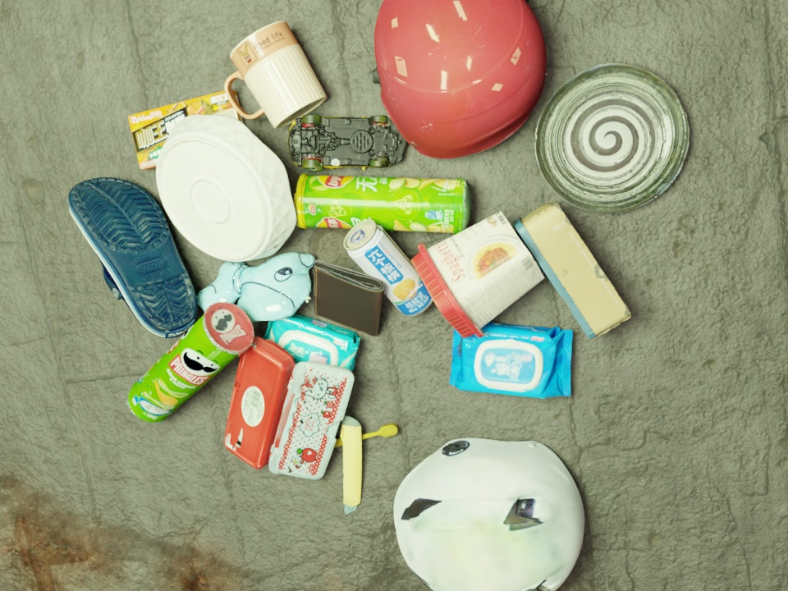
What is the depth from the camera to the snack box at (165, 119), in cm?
101.4
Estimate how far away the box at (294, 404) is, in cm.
101.3
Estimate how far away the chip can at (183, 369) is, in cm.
100.4
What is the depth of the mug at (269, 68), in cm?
95.5
